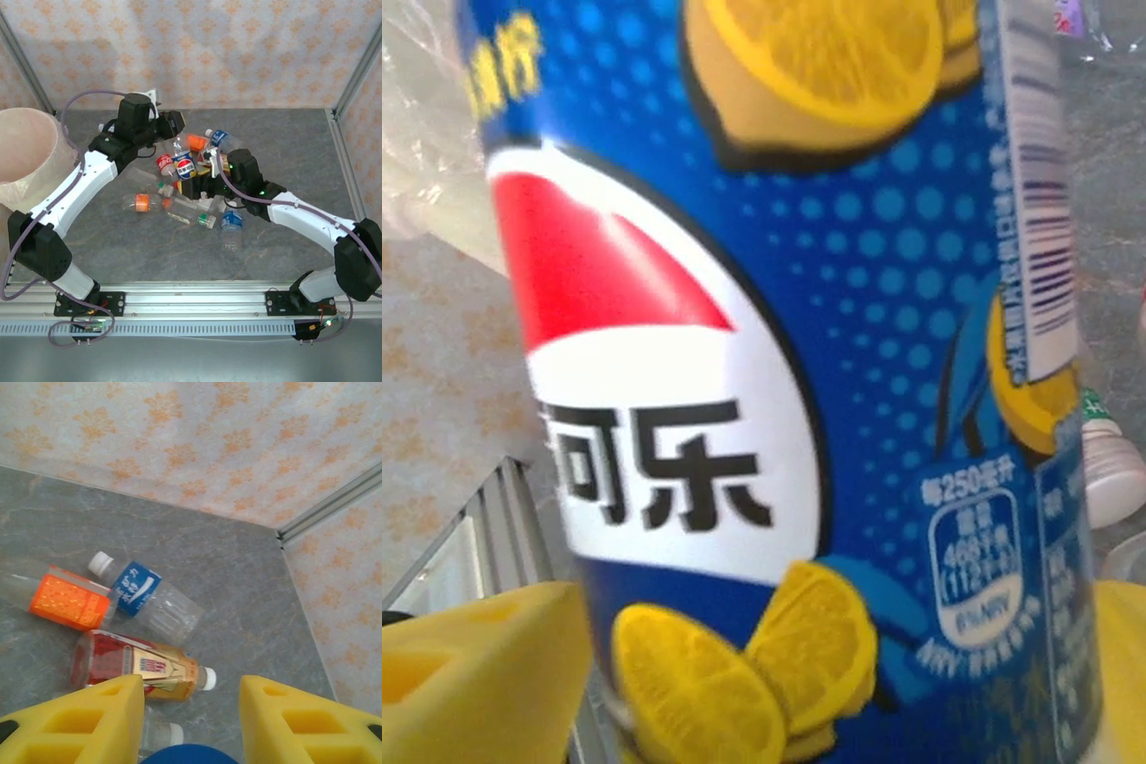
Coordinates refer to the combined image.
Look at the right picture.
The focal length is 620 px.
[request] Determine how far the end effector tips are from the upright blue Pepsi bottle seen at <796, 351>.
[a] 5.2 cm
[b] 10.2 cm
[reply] a
